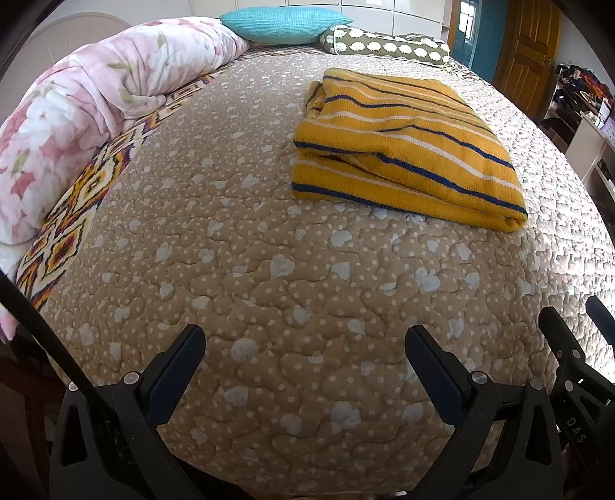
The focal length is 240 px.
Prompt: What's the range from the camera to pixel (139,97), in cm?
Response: about 30.5 cm

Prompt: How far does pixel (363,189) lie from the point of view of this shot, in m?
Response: about 0.168 m

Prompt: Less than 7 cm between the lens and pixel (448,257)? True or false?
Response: false

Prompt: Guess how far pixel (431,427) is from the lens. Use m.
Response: about 0.094 m

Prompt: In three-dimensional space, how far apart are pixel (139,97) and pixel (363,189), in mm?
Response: about 491 mm

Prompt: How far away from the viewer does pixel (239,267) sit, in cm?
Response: about 15.3 cm

